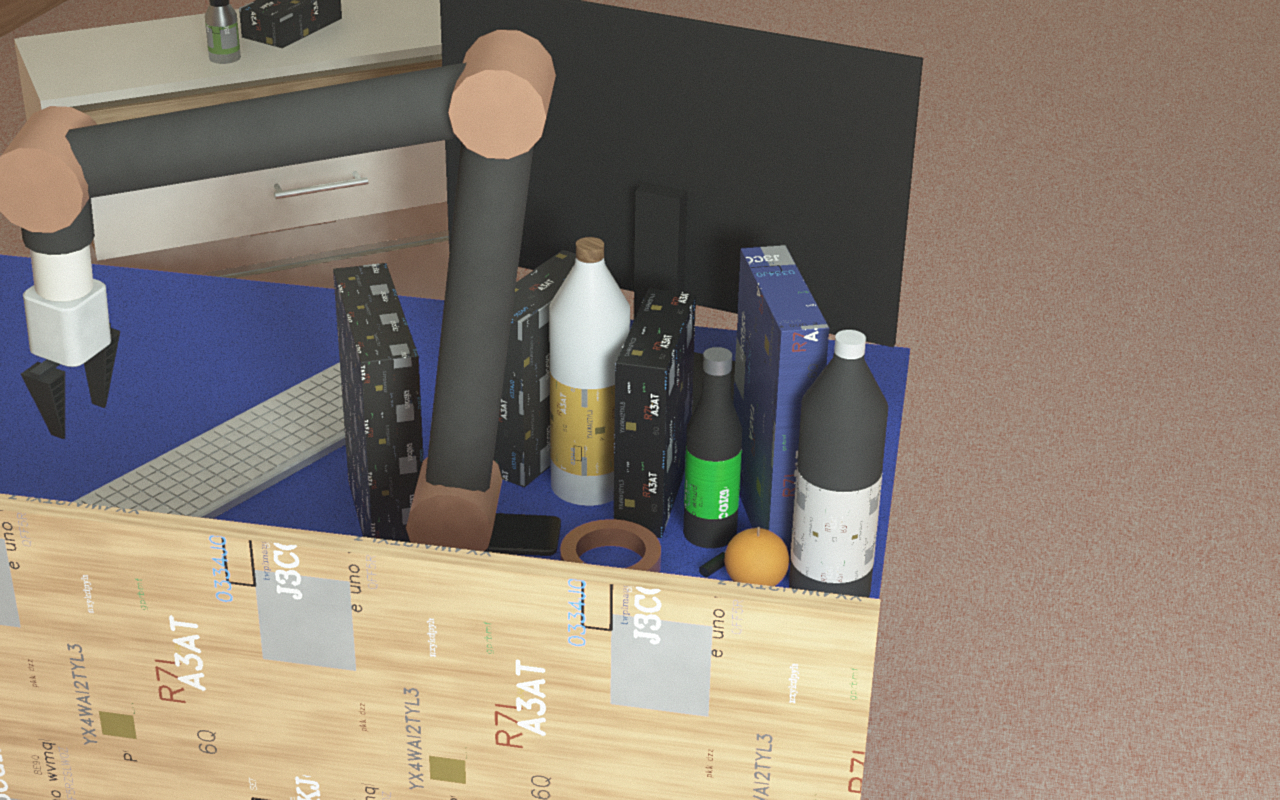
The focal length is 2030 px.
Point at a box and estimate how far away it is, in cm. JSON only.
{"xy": [653, 408], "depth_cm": 216.0}
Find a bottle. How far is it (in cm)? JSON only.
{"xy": [585, 377], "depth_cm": 221.0}
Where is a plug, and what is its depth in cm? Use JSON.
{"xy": [713, 565], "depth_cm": 218.9}
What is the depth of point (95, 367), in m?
1.941
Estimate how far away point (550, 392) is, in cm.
226.2
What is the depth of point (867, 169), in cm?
225.4
